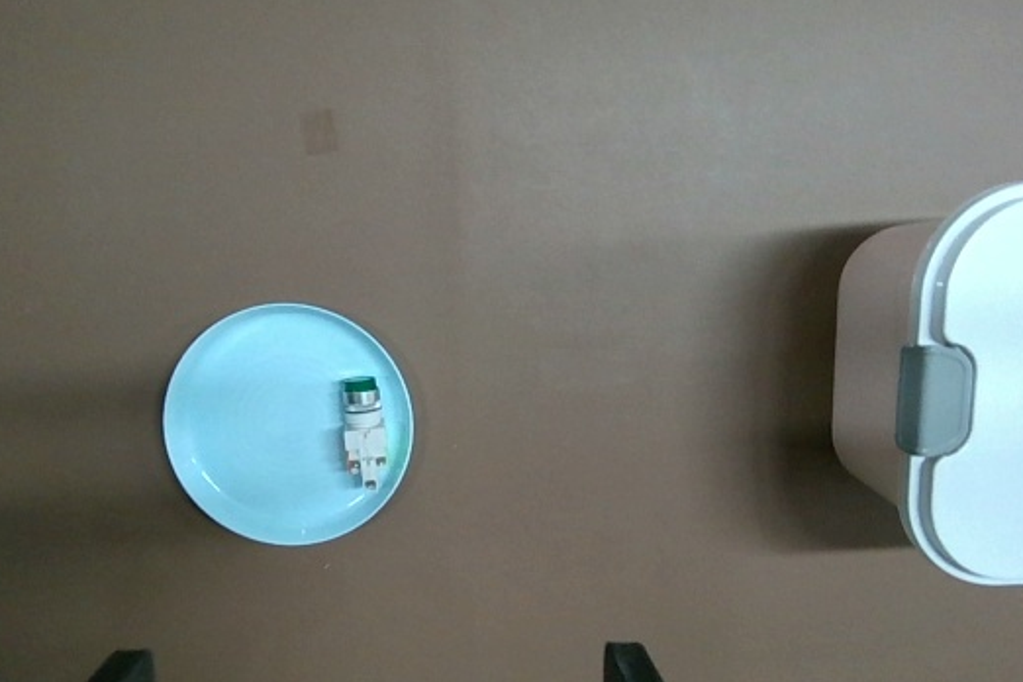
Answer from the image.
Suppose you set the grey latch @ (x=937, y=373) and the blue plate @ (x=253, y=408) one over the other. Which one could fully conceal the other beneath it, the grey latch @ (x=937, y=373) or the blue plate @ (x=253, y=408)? the blue plate
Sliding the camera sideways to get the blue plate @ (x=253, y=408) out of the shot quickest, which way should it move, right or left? right
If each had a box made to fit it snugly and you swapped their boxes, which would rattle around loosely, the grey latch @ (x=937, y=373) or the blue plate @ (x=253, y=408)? the grey latch
